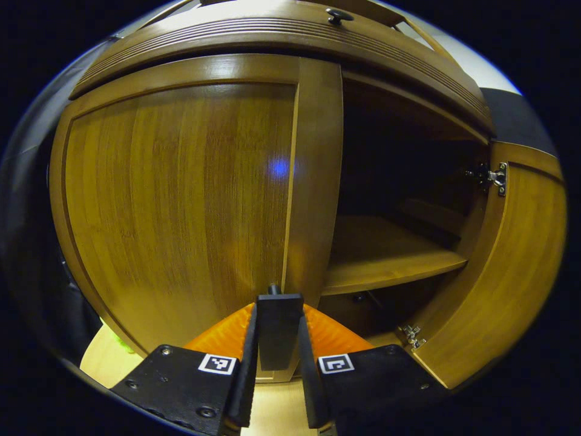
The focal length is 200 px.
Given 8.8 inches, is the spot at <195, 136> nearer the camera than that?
Yes

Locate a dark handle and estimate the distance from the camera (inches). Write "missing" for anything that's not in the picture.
<279, 327>, 4.6 inches

